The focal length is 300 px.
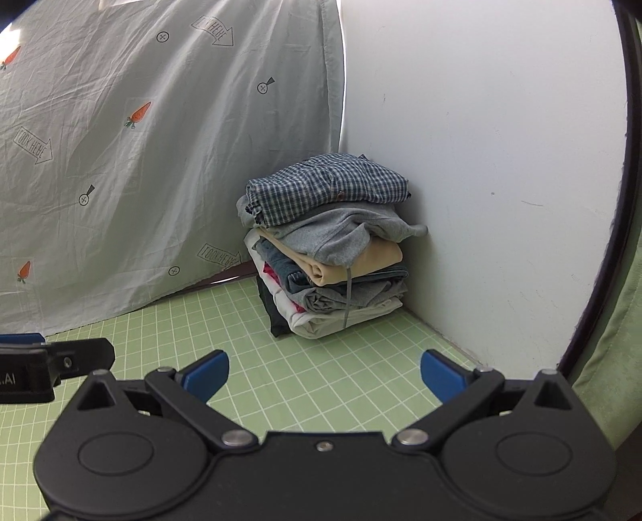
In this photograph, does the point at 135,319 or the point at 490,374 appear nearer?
the point at 490,374

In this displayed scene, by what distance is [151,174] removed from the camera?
0.546 metres

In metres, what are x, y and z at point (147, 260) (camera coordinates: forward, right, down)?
(0.620, -0.431, -0.041)

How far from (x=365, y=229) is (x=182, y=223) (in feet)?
1.380

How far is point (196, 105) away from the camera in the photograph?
0.519 meters

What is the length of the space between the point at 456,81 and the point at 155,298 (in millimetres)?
790

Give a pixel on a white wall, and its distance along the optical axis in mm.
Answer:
(481, 180), 391 mm

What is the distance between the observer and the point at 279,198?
0.444 metres

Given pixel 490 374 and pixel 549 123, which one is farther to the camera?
pixel 549 123

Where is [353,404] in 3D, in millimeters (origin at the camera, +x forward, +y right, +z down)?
(418, 37, 190)

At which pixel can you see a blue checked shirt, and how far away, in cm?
(326, 188), 45.9 cm

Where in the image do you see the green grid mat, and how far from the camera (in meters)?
(321, 372), 0.482 meters

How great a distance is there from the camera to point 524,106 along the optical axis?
0.289 meters

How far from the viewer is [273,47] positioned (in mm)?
507

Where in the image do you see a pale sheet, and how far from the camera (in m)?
(140, 160), 0.519 m

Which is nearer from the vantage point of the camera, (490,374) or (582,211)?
(490,374)

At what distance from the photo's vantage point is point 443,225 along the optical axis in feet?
1.585

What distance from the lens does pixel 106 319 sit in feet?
1.993

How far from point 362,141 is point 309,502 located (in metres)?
0.667

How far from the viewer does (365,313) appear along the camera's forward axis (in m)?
0.544

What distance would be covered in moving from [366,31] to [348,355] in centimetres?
66.3
